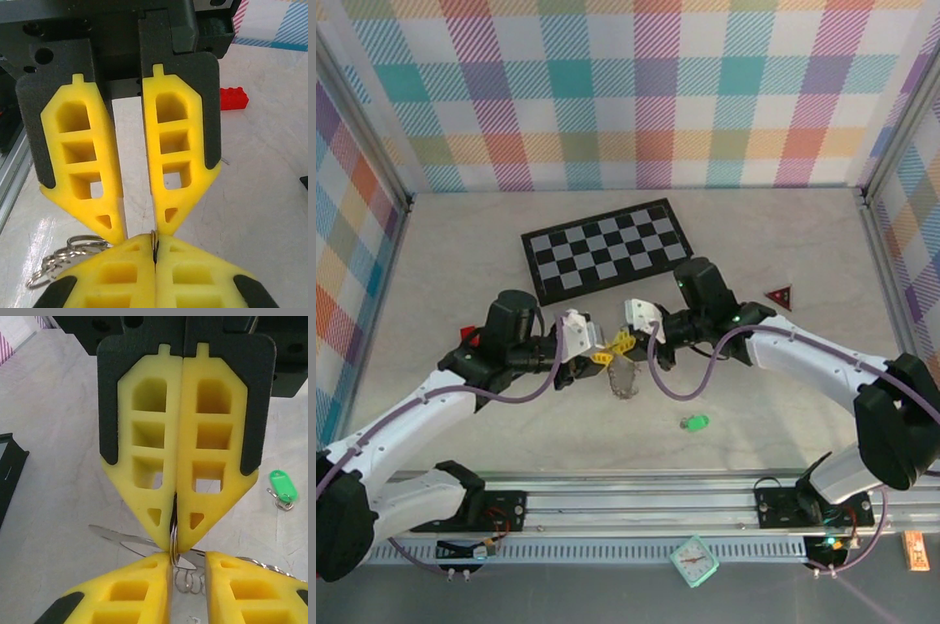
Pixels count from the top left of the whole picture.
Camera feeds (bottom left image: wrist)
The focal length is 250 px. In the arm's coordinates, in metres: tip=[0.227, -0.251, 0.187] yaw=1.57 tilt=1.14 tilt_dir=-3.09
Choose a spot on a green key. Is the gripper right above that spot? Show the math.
Green key: pixel (281, 487)
Spot straight below the gripper: (188, 566)
Gap right in the image ≈ 0.092 m
Gap up in the image ≈ 0.140 m
Image right, in the arm's axes = (cos(yaw), sin(yaw)) = (cos(1.57), sin(1.57)) = (0.001, 1.000)
Image up, in the arm's axes = (-sin(yaw), cos(yaw)) = (-1.000, 0.001)
Move = gap right * image right + gap up * image up = 0.092 * (0.001, 1.000) + 0.140 * (-1.000, 0.001) = (-0.140, 0.092) m
Target = tip + move = (0.227, -0.251) + (-0.140, 0.092) = (0.087, -0.159) m
Distance to move = sqrt((-0.140)^2 + 0.092^2) = 0.168 m
Lined up (within 0.02 m)? 0.168 >= 0.02, so no
